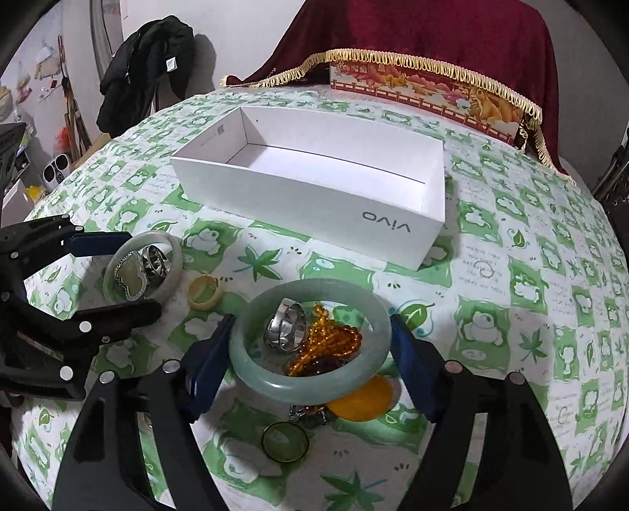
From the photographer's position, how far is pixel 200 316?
12.1 centimetres

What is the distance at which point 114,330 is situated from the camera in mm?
87

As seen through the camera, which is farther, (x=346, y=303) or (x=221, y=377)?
(x=346, y=303)

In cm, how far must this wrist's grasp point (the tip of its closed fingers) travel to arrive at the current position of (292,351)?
2.6

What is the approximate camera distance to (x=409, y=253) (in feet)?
0.424

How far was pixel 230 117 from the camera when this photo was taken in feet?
0.617

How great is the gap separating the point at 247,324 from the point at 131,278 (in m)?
0.097

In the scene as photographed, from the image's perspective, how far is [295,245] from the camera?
0.152 m

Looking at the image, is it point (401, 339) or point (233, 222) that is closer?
point (401, 339)

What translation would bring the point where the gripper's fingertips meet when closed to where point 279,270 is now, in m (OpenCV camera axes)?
(-0.020, -0.028, 0.011)

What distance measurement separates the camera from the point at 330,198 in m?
0.123

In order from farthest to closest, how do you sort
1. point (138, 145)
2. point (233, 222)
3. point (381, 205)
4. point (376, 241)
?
1. point (138, 145)
2. point (233, 222)
3. point (376, 241)
4. point (381, 205)

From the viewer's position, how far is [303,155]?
210 millimetres

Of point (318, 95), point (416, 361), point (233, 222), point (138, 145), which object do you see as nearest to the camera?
point (416, 361)

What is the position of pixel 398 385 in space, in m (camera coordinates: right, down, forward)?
(0.042, 0.062, 0.099)

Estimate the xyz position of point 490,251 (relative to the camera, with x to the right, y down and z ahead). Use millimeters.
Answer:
(133, -4, 144)

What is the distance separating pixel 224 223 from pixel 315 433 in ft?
0.476

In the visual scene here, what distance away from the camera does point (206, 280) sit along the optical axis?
0.132 meters

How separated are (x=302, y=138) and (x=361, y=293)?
0.506 ft

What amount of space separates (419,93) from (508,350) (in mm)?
450

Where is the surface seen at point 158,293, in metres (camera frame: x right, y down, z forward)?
(-0.092, 0.022, 0.122)

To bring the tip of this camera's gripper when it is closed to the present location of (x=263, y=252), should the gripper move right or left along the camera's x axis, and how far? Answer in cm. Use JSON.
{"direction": "left", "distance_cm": 3.2}

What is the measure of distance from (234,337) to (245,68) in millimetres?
988

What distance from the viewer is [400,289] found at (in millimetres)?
132

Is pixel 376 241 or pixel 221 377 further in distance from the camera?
pixel 376 241

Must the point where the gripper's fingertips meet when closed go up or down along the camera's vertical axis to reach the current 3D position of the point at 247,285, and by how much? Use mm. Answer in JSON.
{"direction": "up", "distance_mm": 20}
